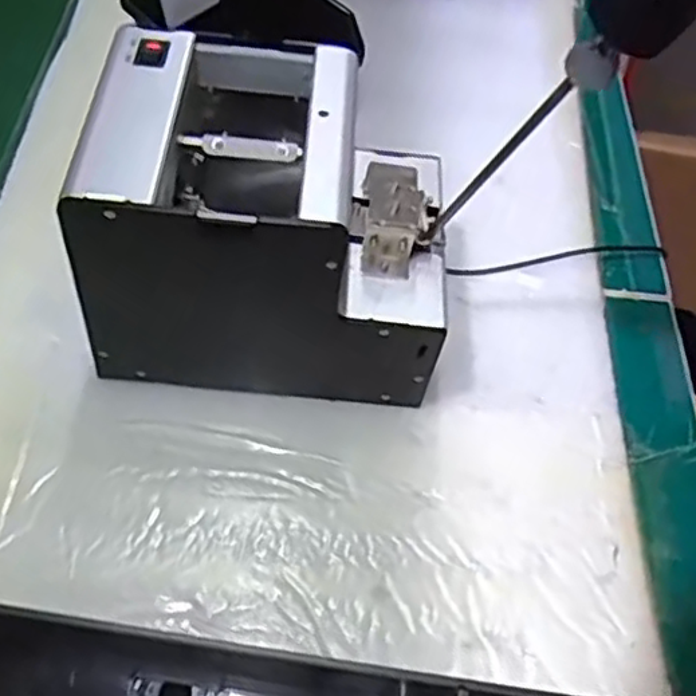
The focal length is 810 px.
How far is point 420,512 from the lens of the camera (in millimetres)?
419

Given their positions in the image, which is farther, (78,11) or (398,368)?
(78,11)

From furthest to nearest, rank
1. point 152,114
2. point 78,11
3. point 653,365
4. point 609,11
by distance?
1. point 78,11
2. point 653,365
3. point 152,114
4. point 609,11

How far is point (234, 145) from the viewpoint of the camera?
0.38 metres

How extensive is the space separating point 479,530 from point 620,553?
72 mm

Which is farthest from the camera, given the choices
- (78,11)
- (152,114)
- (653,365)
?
(78,11)

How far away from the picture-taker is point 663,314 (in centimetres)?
52.7

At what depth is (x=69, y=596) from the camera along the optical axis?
376 mm

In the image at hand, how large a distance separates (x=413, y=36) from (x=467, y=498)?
39.6 cm

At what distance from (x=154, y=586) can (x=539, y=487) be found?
0.669 ft

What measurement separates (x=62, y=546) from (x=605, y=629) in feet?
0.87

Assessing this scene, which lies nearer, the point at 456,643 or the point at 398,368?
the point at 456,643

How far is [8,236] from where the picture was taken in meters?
0.49

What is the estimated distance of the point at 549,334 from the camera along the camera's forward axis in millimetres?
493

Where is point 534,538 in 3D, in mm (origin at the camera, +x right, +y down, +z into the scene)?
(94, 96, 417)

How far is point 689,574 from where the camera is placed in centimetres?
42.4

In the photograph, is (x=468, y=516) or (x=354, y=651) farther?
(x=468, y=516)

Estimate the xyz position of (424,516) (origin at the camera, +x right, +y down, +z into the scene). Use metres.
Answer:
(0.039, 0.086, 0.417)

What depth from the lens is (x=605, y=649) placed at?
38.8 cm

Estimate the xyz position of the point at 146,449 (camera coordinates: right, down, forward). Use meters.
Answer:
(-0.106, 0.054, 0.424)

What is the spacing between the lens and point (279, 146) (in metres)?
0.38

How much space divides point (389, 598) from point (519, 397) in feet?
0.47

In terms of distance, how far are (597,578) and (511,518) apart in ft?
0.16
